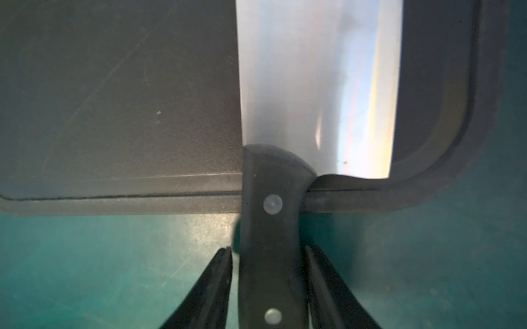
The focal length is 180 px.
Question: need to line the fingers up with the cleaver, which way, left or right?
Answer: Right

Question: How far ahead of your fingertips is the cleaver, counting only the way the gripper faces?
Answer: Around 2.5 cm

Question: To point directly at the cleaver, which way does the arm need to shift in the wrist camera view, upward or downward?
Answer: Up

